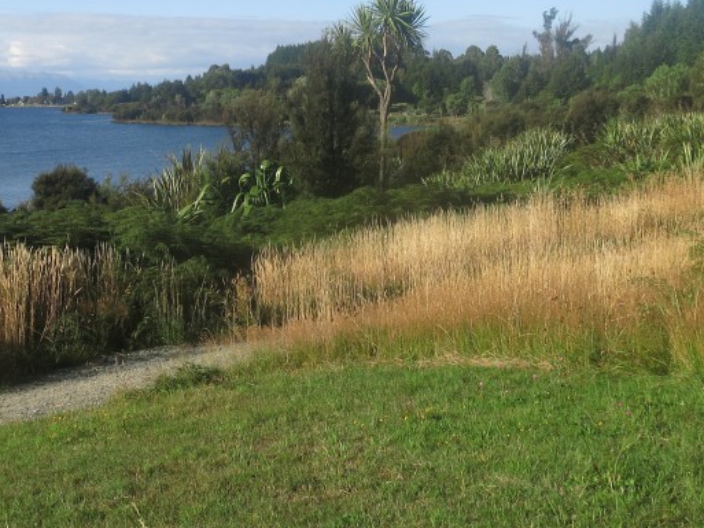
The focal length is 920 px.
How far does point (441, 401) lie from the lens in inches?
259

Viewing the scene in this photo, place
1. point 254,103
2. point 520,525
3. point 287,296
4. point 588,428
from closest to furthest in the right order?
point 520,525, point 588,428, point 287,296, point 254,103

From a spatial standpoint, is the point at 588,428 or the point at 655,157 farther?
the point at 655,157

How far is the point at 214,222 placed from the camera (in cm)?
1760

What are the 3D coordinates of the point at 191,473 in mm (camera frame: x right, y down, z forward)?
(-895, 1174, 5353)

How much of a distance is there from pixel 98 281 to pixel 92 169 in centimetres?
3694

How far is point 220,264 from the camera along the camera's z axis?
45.0 feet

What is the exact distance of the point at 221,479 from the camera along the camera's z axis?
5.20 meters

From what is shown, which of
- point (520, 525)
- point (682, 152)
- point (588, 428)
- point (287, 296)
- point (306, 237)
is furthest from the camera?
point (682, 152)

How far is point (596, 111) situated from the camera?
39149mm

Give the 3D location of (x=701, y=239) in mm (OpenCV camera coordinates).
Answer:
(3517, -247, 9027)

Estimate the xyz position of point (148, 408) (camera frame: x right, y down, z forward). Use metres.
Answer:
(-1.57, 1.11, 7.40)

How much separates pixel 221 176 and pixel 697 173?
10901mm

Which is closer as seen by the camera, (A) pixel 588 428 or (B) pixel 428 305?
(A) pixel 588 428

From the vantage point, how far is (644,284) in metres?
8.21

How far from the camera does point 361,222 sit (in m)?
16.7

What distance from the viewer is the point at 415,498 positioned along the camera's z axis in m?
4.63

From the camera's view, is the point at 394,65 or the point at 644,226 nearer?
the point at 644,226

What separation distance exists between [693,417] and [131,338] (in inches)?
306

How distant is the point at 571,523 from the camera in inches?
163

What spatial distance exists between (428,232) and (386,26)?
1757cm

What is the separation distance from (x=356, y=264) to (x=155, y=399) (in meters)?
5.01

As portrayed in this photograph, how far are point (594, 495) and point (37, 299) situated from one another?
8109mm
